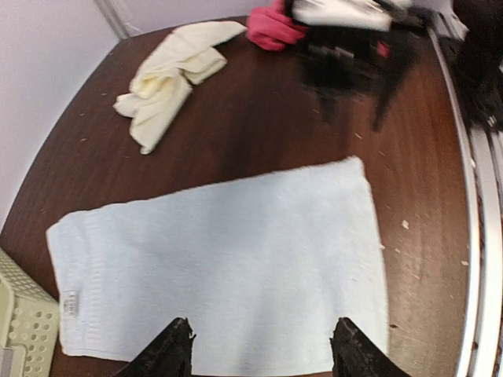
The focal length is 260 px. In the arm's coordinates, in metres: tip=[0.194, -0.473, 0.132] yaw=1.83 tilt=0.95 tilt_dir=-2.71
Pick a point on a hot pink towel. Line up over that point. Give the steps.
Hot pink towel: at (273, 31)
Where the gripper would land: (294, 331)
Error right in the image: about 0.000 m
Error up in the image: about 0.386 m
Image right, in the arm's axes = (cos(yaw), sin(yaw)) = (cos(1.83), sin(1.83)) = (-0.256, 0.967)
Image up, in the arm's axes = (-sin(yaw), cos(yaw)) = (-0.967, -0.256)
Move = error right * image right + error up * image up = 0.000 * (-0.256, 0.967) + 0.386 * (-0.967, -0.256) = (-0.373, -0.099) m
Target = tip + move = (0.194, -0.473) + (-0.373, -0.099) = (-0.179, -0.572) m
Length of the move = sqrt((-0.373)^2 + (-0.099)^2) = 0.386 m
Lined up before the move (within 0.02 m)? 0.386 >= 0.02, so no
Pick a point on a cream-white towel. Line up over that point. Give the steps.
Cream-white towel: at (185, 56)
Where the gripper would land: (294, 331)
Error right in the image: about -0.134 m
Error up in the image: about 0.354 m
Image right, in the arm's axes = (cos(yaw), sin(yaw)) = (cos(1.83), sin(1.83)) = (-0.256, 0.967)
Image up, in the arm's axes = (-sin(yaw), cos(yaw)) = (-0.967, -0.256)
Move = error right * image right + error up * image up = -0.134 * (-0.256, 0.967) + 0.354 * (-0.967, -0.256) = (-0.308, -0.220) m
Target = tip + move = (0.194, -0.473) + (-0.308, -0.220) = (-0.114, -0.693) m
Length of the move = sqrt((-0.308)^2 + (-0.220)^2) = 0.379 m
Lined up before the move (within 0.02 m)? 0.379 >= 0.02, so no
